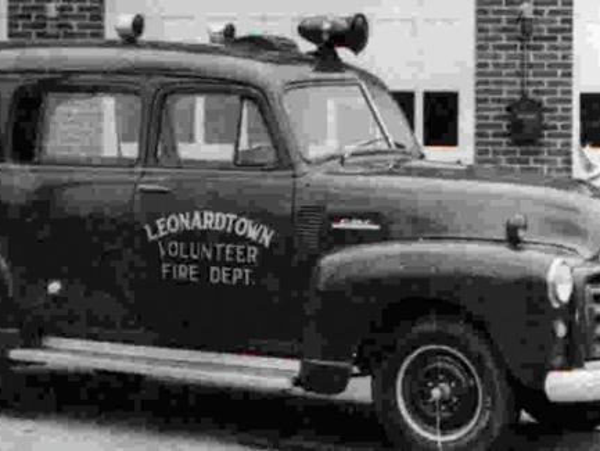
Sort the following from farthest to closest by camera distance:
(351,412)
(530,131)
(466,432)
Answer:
(530,131), (351,412), (466,432)

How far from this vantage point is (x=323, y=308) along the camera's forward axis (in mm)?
9953

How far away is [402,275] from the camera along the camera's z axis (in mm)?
9667

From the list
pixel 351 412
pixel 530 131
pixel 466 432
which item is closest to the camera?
pixel 466 432

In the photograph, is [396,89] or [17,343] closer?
[17,343]

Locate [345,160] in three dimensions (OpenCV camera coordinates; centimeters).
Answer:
(24, -35, 1035)

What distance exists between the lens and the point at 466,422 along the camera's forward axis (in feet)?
31.6

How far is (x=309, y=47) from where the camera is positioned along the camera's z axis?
16400 mm

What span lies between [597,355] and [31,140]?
364 cm

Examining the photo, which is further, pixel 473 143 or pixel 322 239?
pixel 473 143

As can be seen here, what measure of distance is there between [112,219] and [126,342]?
0.68 m

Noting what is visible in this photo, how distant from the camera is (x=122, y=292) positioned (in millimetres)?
10680

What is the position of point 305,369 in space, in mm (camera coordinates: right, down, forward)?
(29, 745, 10005)

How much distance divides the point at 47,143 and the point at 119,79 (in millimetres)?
621

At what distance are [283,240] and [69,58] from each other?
1.90 meters

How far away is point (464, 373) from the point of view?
9.62m

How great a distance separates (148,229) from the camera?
34.7 feet

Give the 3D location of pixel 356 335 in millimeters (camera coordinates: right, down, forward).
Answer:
(290, 559, 9895)

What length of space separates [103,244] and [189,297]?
636 mm

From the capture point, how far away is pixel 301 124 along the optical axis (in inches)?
408

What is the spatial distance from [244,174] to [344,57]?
6188mm

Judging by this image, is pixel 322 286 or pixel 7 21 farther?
pixel 7 21

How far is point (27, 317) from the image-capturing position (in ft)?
36.2
